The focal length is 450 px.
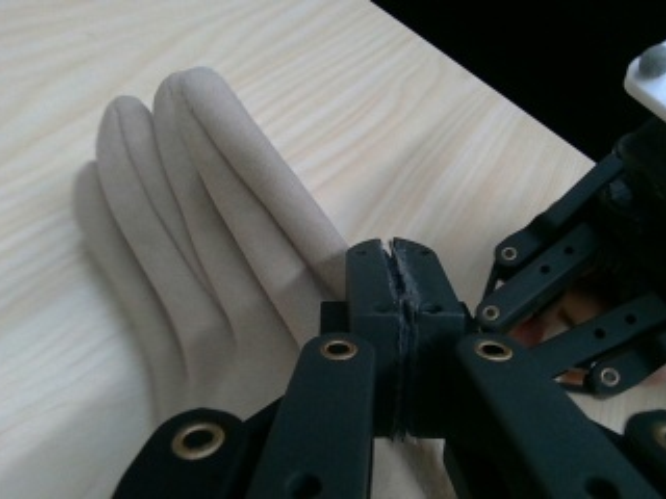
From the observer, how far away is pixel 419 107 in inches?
11.66

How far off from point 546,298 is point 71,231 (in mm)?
172

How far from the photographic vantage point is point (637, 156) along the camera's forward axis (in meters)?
0.13

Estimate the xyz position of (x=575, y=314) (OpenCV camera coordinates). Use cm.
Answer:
(9.4, 2.5, 17.2)

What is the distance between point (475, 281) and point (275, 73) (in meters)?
0.16

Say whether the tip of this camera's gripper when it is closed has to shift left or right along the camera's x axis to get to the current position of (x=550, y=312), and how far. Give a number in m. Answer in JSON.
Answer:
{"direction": "right", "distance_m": 0.073}

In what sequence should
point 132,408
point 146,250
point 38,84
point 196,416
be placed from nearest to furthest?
point 196,416 < point 132,408 < point 146,250 < point 38,84

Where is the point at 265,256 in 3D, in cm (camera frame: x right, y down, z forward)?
(-2.0, 0.2, 13.3)

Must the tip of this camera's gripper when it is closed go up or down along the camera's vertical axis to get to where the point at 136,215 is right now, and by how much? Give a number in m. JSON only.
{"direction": "up", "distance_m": 0.020}

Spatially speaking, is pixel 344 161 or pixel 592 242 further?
pixel 344 161

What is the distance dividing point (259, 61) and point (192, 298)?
0.17 m

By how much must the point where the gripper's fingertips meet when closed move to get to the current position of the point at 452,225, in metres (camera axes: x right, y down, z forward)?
(0.052, -0.021, 0.131)

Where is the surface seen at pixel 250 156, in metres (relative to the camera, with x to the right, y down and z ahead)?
(-0.023, -0.026, 0.128)

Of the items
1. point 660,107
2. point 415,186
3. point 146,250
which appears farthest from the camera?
point 415,186

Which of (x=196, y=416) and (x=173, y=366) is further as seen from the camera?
(x=173, y=366)

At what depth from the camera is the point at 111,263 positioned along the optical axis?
6.53 inches

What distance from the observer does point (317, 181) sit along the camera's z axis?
226 mm

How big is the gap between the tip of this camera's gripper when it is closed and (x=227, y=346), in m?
0.07

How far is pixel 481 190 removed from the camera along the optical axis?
10.62 inches

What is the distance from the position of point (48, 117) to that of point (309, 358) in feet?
0.60

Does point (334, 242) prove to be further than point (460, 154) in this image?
No

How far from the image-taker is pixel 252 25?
28.1 cm

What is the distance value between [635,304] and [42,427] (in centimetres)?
18.1

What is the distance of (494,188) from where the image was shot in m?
0.28

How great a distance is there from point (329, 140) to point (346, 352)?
0.19 m

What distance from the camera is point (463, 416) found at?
2.71 inches

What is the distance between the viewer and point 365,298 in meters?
0.09
